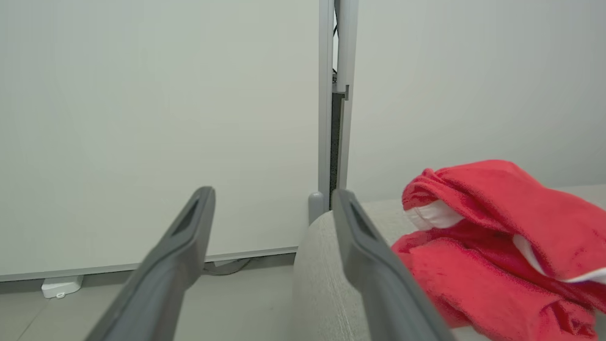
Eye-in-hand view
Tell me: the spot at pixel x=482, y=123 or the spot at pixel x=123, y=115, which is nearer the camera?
The nearer one is the spot at pixel x=123, y=115.
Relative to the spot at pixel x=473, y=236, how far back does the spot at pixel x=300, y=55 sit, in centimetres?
Just about 40.4 centimeters.
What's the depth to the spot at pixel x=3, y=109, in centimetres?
56.1 centimeters from the camera.
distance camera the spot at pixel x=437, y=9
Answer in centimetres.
Close to 64.5 centimeters.
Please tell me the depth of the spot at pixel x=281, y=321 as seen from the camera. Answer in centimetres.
Estimated at 69.1 centimeters.
